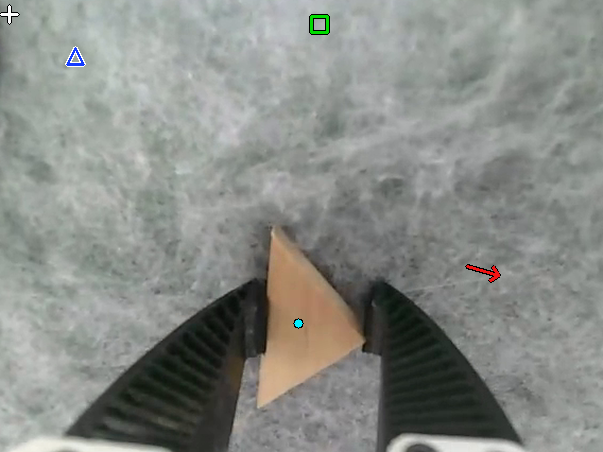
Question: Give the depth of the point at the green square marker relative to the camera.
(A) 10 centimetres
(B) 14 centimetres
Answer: (A)

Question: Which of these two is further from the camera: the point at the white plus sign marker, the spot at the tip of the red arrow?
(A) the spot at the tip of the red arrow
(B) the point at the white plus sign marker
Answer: (A)

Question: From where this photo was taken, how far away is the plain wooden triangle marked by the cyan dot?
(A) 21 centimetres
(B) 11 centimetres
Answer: (B)

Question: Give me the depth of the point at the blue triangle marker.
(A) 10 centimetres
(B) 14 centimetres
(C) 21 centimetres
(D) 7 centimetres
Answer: (A)

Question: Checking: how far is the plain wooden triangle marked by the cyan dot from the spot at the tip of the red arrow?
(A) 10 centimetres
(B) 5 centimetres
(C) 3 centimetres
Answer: (B)

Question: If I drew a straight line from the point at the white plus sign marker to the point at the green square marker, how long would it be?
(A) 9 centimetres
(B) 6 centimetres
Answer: (B)

